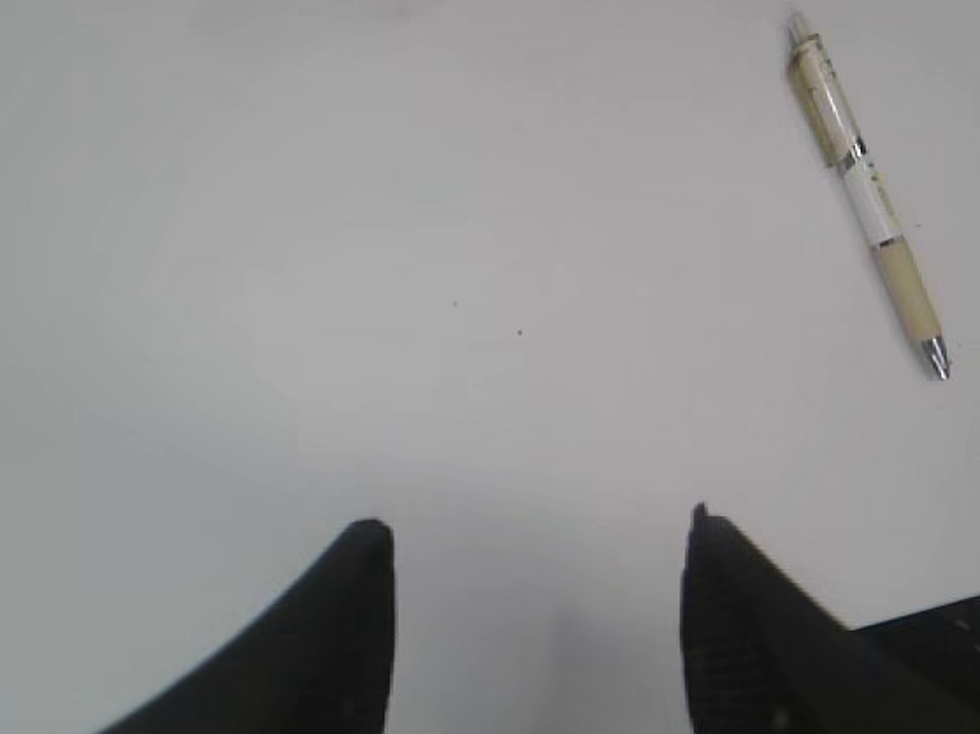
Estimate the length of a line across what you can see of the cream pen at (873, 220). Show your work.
True size: about 14.8 cm
Opposite edges: (789, 22), (942, 380)
Apparent size = sqrt((942 - 789)^2 + (380 - 22)^2) = 389 px
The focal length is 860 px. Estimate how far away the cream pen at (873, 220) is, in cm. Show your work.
Depth = focal length * true size / apparent size = 860 * 14.8 / 389 = 32.7 cm
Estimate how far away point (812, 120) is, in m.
0.331
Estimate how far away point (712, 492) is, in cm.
31.4
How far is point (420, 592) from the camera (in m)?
0.303
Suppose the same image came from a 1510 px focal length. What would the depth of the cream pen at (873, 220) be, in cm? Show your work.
Depth = focal length * true size / apparent size = 1510 * 14.8 / 389 = 57.4 cm
